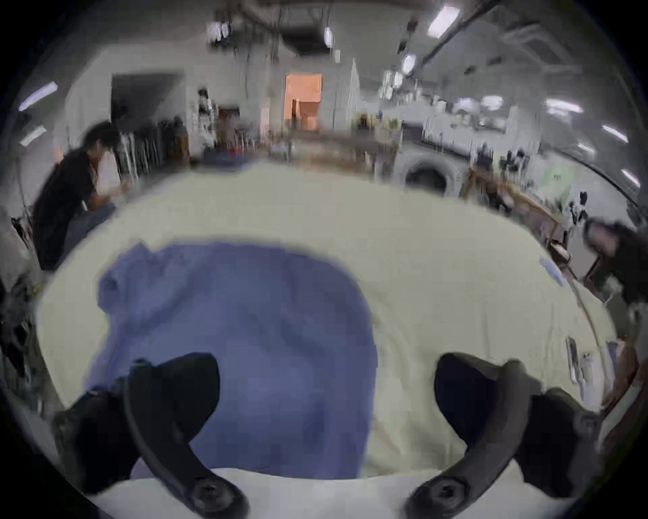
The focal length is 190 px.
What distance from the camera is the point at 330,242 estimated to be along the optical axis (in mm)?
400

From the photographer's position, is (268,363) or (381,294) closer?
(268,363)

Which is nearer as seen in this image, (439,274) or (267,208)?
(439,274)

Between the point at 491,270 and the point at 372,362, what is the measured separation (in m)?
0.459

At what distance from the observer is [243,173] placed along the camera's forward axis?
70.4 centimetres

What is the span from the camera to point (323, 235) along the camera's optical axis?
0.417 m

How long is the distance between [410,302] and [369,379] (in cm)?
15.4

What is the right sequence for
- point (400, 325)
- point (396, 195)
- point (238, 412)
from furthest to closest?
point (396, 195) > point (400, 325) > point (238, 412)

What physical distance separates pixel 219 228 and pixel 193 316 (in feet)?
0.745

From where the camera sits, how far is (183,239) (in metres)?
0.347

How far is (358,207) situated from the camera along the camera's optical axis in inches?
21.93

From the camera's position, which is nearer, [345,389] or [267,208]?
[345,389]

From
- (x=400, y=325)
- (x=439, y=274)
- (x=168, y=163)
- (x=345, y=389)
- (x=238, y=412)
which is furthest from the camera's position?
(x=168, y=163)

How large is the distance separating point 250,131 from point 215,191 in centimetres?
582.7

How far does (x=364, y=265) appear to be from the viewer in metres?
0.359

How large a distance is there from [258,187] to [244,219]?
0.752 feet

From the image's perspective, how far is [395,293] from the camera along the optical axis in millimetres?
315

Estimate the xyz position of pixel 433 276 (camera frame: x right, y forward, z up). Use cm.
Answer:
(22.8, 36.0, -3.4)

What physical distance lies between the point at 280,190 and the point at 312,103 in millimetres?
6182

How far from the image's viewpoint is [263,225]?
1.367 ft

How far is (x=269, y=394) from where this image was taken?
0.177m

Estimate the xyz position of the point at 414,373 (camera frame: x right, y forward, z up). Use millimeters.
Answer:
(121, 212, -152)

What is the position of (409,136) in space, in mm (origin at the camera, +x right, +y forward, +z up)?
(597, 1079, 860)
